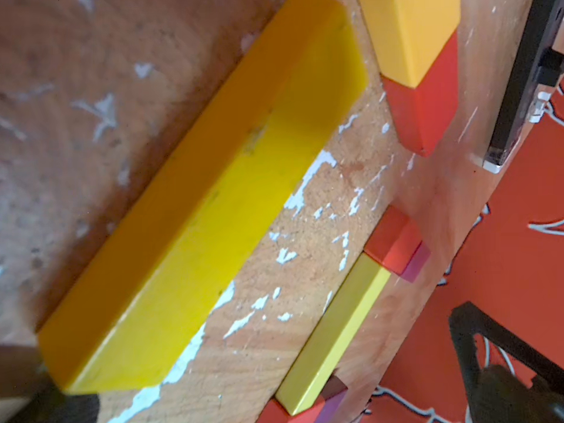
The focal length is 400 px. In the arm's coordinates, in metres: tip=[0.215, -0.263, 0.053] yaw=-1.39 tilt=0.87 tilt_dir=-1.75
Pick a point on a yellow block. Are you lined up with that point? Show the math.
Yellow block: pixel (218, 198)
Going straight down, the gripper lands at: (189, 290)
Error right in the image ~ 0.006 m
Error up in the image ~ 0.041 m
Image right, in the arm's axes = (cos(yaw), sin(yaw)) = (cos(-1.39), sin(-1.39)) = (0.180, -0.984)
Image up, in the arm's axes = (-sin(yaw), cos(yaw)) = (0.984, 0.180)
Move = error right * image right + error up * image up = 0.006 * (0.180, -0.984) + 0.041 * (0.984, 0.180) = (0.041, 0.001) m
New position = tip + move = (0.215, -0.263) + (0.041, 0.001) = (0.256, -0.262) m
Distance to move = sqrt(0.041**2 + 0.001**2) = 0.041 m
Lined up (within 0.02 m)? 0.041 >= 0.02, so no
